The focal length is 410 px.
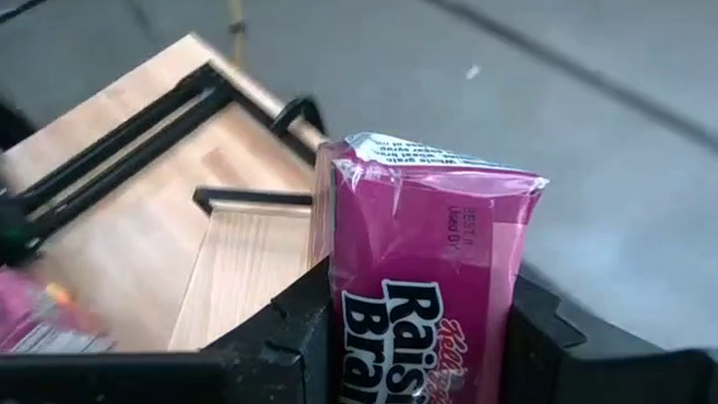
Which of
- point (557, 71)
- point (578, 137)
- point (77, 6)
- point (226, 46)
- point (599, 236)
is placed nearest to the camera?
point (599, 236)

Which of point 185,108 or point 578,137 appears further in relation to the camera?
point 578,137

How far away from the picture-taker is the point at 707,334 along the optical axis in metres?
1.19

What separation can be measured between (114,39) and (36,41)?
0.43 meters

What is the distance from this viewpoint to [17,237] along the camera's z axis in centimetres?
50.3

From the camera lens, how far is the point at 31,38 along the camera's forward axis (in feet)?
7.03

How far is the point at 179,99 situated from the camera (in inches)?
24.13

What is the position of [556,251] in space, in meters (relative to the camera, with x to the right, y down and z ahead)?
(0.662, 0.165, 1.354)

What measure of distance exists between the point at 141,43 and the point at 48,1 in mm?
742

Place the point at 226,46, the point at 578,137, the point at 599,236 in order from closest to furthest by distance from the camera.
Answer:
the point at 599,236
the point at 578,137
the point at 226,46

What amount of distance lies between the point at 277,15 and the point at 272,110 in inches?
69.07

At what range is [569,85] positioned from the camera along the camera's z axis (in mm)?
1704

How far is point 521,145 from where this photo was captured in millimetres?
1576

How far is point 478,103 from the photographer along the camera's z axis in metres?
1.70

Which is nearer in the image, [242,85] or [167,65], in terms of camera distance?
[242,85]

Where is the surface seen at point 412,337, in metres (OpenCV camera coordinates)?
(0.010, 0.024, 0.074)

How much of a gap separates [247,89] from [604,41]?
1.86 meters

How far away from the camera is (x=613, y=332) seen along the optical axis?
63mm

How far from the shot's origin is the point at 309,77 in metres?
1.86

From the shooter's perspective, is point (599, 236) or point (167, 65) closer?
point (167, 65)

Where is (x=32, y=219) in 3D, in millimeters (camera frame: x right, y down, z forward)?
(-417, 22, 531)

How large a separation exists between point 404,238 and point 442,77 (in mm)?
1839

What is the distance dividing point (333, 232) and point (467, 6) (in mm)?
2243
